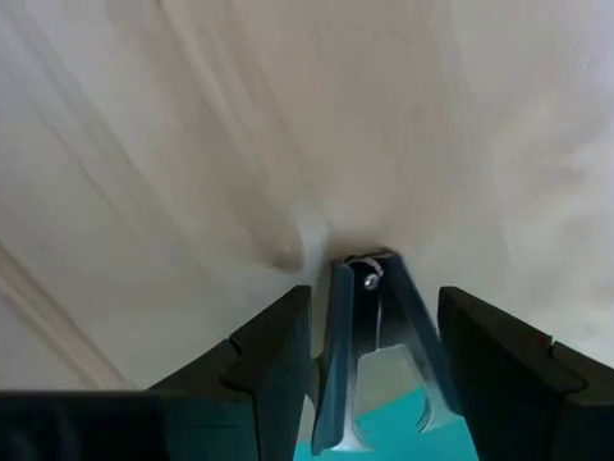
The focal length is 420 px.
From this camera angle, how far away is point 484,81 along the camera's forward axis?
10.4 centimetres

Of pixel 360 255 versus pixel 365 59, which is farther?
pixel 360 255

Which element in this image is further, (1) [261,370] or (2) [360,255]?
(2) [360,255]

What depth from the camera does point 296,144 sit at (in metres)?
0.106

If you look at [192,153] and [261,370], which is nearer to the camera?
[261,370]

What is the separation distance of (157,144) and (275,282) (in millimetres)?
49

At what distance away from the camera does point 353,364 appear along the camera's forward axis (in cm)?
12.6

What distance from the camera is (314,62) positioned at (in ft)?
0.322

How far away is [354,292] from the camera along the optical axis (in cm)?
11.9

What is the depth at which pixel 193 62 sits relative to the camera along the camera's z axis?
96 millimetres

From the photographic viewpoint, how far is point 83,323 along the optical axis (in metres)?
0.122

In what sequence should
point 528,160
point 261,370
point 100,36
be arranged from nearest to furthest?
point 261,370
point 100,36
point 528,160

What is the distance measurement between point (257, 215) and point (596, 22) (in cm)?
10.0

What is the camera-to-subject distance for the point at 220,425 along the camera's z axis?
44 mm

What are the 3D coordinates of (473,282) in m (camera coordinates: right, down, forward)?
(0.054, 0.017, 0.131)

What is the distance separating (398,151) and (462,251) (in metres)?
0.040

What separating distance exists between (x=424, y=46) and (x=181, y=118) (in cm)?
6.1

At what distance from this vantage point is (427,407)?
0.139 metres

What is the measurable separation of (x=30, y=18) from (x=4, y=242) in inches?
2.15

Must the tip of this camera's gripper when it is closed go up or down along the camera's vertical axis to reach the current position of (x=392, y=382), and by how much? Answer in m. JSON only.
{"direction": "down", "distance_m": 0.032}

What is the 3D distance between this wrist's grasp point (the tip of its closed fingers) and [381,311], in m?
0.014

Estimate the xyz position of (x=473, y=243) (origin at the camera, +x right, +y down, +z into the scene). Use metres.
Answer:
(0.052, 0.004, 0.124)

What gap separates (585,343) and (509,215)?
0.071 m

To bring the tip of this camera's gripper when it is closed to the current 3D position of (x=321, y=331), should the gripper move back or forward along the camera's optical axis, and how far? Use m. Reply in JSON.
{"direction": "forward", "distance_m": 0.021}

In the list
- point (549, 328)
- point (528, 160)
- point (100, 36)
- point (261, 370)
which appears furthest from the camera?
point (549, 328)

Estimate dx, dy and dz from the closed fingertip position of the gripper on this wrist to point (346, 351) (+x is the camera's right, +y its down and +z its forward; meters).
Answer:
(-0.006, 0.016, 0.014)

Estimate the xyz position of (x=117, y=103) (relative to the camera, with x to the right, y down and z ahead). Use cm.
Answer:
(-4.3, -2.9, 9.8)
